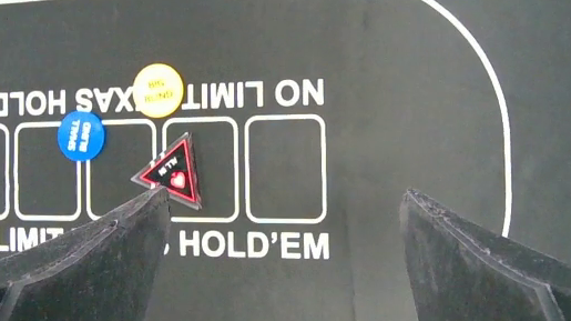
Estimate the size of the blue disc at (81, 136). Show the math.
Physical size ~ 4.7 cm
Edge pixels: (81, 111), (81, 160)
Size in pixels = 160 - 111 = 49 px
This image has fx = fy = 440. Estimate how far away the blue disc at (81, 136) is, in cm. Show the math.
Depth = focal length * physical size / size in pixels = 440 * 4.7 / 49 = 42.2 cm
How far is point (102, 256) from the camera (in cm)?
9.6
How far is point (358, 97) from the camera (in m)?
0.378
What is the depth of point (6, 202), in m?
0.430
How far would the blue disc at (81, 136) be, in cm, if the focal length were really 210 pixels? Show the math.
Depth = focal length * physical size / size in pixels = 210 * 4.7 / 49 = 20.1 cm
